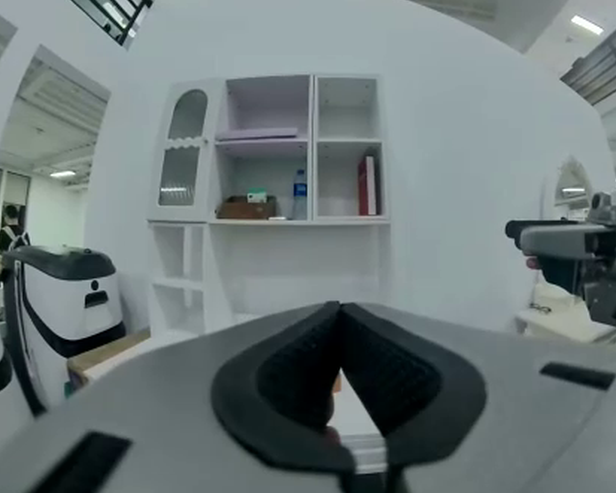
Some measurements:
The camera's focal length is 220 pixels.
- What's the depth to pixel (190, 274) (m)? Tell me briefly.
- The estimated depth of pixel (190, 274) from the camera is 1.155 m.
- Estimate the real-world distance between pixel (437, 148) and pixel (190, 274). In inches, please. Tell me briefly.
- Pixel (437, 148) and pixel (190, 274) are 56.7 in apart.
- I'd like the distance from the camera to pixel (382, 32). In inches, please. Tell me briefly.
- Along the camera's viewing axis, pixel (382, 32) is 36.4 in out.
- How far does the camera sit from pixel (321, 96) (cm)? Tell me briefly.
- Along the camera's viewing axis, pixel (321, 96) is 91.0 cm out.
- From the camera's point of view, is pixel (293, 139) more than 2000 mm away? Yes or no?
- No.
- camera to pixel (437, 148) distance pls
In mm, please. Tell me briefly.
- Pixel (437, 148) has a depth from the camera of 939 mm.
